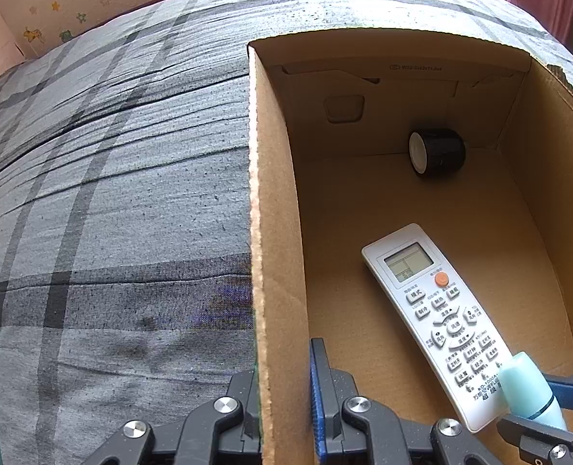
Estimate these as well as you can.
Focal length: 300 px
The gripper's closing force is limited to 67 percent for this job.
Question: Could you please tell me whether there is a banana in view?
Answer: No, there isn't.

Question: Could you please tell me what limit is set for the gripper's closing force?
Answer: 67 percent

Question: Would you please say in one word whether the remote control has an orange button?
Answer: Yes

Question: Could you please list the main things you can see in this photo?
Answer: Cardboard box, remote control, black cylinder, light blue object, plaid cloth, gripper

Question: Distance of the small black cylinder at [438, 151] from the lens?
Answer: roughly 197 mm

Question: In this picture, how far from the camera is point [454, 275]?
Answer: roughly 161 mm

